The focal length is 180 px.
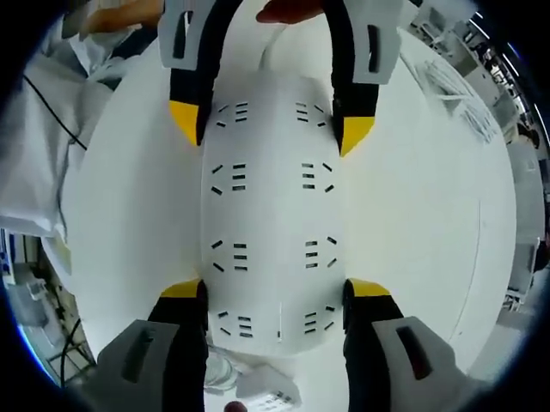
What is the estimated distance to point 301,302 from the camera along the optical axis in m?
0.095

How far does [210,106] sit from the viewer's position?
0.365 feet

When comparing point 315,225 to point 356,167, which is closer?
point 315,225

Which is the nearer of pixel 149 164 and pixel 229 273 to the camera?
pixel 229 273

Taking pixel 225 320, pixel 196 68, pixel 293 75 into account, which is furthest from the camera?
pixel 293 75

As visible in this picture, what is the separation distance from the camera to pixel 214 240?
4.02 inches

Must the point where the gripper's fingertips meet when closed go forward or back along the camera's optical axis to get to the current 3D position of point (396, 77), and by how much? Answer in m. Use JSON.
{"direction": "forward", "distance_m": 0.027}

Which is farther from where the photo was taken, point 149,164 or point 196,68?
point 149,164

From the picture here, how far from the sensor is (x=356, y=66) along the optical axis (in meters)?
0.065

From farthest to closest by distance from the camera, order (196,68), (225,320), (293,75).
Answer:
1. (293,75)
2. (225,320)
3. (196,68)

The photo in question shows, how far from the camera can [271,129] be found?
109mm

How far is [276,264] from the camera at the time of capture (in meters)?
0.097

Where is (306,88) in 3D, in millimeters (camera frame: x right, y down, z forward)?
(25, -93, 121)

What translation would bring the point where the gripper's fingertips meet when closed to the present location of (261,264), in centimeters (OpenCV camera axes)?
(-1.8, -2.2, -3.1)

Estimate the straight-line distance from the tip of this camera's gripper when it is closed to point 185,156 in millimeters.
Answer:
125

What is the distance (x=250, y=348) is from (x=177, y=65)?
17.2cm

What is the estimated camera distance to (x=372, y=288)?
0.083 meters

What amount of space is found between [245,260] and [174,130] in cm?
12.3

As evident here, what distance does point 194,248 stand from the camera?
0.121 m

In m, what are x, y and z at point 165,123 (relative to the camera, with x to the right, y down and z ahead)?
(-0.098, -0.074, 0.130)

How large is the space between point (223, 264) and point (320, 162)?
8.7 centimetres

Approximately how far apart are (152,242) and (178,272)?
3.2 centimetres

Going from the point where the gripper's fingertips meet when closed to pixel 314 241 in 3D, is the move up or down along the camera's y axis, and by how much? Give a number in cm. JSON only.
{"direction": "up", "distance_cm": 3.4}

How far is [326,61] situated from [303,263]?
0.204 metres

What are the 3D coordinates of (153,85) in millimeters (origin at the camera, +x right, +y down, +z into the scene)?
(-135, -134, 135)

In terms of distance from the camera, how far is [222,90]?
0.394ft
